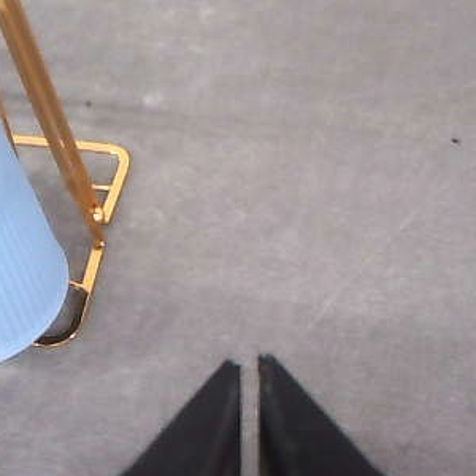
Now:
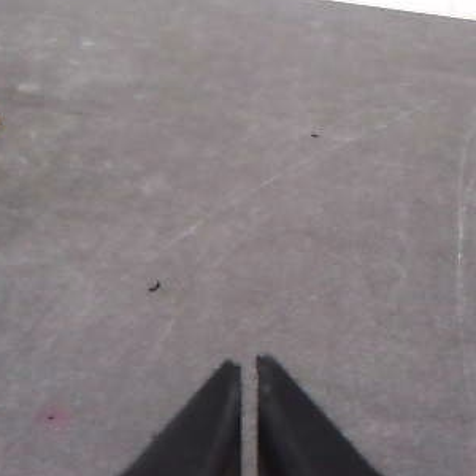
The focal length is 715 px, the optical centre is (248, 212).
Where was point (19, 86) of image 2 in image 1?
[145, 98]
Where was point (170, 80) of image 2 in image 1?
[296, 64]
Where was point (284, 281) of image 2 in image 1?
[423, 377]
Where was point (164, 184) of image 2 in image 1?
[298, 240]
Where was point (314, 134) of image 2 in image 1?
[456, 138]
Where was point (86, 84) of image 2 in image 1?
[210, 86]
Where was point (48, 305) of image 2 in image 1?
hidden
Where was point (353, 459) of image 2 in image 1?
on the gripper
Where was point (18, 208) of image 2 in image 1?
[162, 288]
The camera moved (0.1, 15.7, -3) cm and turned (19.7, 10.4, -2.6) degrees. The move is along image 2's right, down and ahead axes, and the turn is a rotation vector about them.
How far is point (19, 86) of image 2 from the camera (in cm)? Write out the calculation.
Same point in image 1: (145, 98)
Lens distortion: small
Without the rotation = (145, 98) rotated by (-19.7, -10.4, 2.6) degrees = (5, 339)
Parallax in y = 339 - 86 = 253 px
Pixels from centre = 339 - 212 = 127 px
Depth = (focal length × move down - pixels from centre × move ahead) / parallax = (715 × 15.7 - 127 × (-3)) / 253 = (11225.5 - (-381)) / 253 = 11606.5 / 253 = 45.9 cm
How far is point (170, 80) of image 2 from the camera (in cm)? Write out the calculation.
Same point in image 1: (296, 64)
Lens distortion: small
Without the rotation = (296, 64) rotated by (-19.7, -10.4, 2.6) degrees = (166, 312)
Parallax in y = 312 - 80 = 232 px
Pixels from centre = 312 - 212 = 100 px
Depth = (focal length × move down - pixels from centre × move ahead) / parallax = (715 × 15.7 - 100 × (-3)) / 232 = (11225.5 - (-300)) / 232 = 11525.5 / 232 = 49.7 cm
